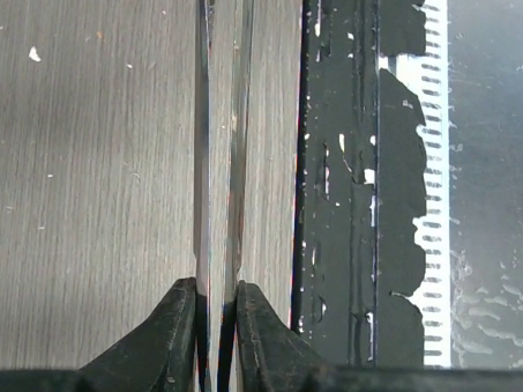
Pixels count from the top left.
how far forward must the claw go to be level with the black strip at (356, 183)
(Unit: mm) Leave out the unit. 193
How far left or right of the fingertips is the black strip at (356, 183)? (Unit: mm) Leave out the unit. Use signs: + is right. 106
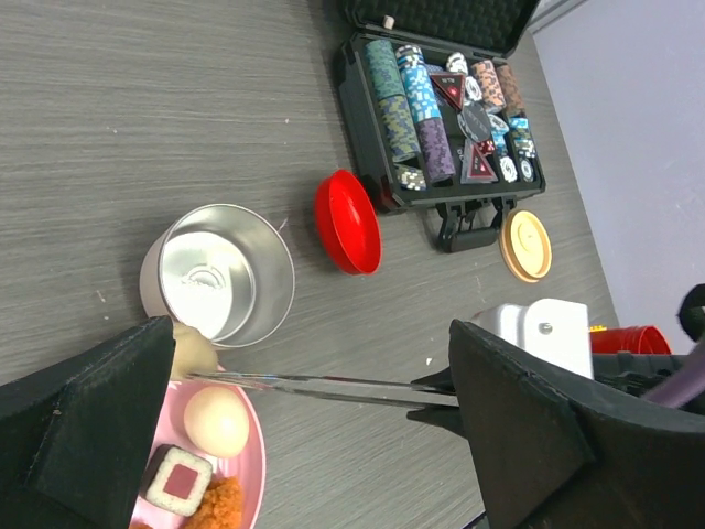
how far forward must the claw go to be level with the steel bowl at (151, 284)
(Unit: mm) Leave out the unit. 138
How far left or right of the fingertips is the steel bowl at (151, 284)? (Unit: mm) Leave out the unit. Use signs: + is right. -122
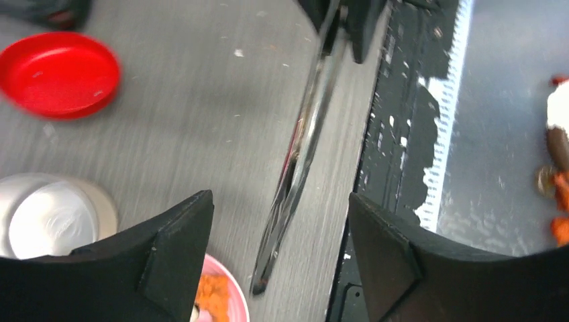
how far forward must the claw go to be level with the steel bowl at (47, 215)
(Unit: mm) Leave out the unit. 77
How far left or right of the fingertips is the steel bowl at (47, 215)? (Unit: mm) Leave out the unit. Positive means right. -261
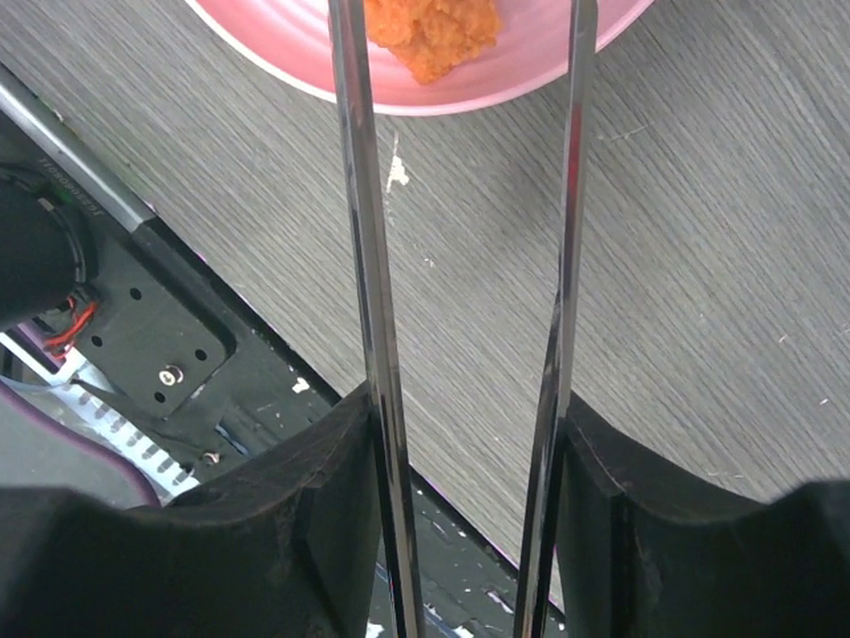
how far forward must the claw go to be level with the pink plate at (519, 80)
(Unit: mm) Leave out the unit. 92
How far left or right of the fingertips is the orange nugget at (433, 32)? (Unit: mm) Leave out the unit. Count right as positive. -10
